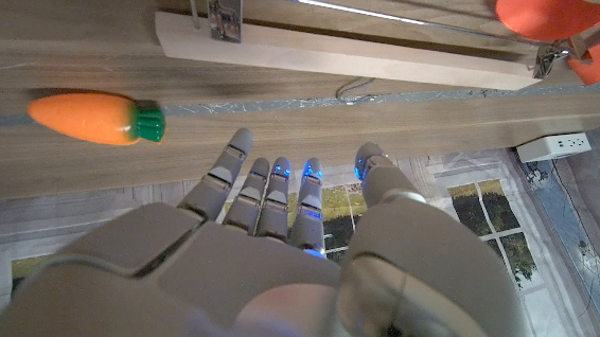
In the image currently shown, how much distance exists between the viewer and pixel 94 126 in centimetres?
19.5

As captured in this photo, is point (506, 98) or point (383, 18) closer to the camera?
point (383, 18)

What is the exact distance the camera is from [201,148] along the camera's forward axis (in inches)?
13.50

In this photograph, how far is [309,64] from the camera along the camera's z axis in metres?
0.190

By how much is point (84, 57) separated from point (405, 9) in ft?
0.764

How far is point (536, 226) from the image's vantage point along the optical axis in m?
0.594

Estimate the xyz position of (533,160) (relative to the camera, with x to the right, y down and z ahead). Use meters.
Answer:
(0.626, -0.018, 0.637)

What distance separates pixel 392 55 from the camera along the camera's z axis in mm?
198

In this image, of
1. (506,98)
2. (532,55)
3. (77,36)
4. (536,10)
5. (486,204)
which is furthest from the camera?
(486,204)

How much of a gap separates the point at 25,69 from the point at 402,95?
0.345 meters

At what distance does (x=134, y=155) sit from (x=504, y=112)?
23.07 inches

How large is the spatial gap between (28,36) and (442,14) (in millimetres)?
284

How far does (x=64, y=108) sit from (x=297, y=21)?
19.1 cm

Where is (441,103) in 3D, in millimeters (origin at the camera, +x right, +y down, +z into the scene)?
(197, -83, 334)

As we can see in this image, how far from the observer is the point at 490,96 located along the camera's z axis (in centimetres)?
34.0

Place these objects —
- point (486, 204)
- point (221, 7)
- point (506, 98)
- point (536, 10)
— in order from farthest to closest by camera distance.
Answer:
point (486, 204)
point (506, 98)
point (536, 10)
point (221, 7)

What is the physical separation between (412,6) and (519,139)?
616mm

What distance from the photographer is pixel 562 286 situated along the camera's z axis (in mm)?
547

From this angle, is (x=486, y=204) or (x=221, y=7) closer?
(x=221, y=7)

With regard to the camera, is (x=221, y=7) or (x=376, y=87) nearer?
(x=221, y=7)

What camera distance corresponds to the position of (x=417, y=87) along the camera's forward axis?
0.283 metres

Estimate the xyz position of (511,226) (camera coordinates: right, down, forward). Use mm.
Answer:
(524, 134, 581)

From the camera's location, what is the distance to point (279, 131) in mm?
332
